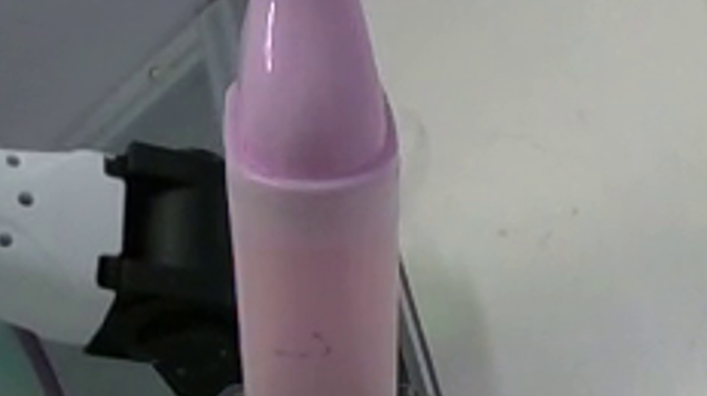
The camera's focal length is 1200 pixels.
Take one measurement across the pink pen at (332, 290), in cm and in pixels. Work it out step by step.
True size ≈ 1.4 cm
Edge pixels: (239, 290), (397, 290)
Size in the image = 397 - 239 = 158 px
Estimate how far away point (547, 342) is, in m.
0.50
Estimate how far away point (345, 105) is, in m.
0.09
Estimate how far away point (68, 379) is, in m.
0.73
